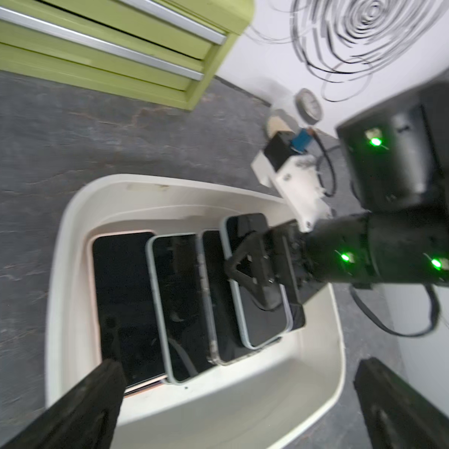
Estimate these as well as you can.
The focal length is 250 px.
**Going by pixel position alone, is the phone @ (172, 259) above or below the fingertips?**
The phone @ (172, 259) appears above the fingertips in the photo.

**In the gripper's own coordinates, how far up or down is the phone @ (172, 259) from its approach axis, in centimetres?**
Shift 7.3 centimetres down.

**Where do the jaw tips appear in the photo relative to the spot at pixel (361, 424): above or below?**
In the photo, the jaw tips are above the spot at pixel (361, 424).

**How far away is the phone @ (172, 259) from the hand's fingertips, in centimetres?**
About 20.8 centimetres from the phone @ (172, 259).

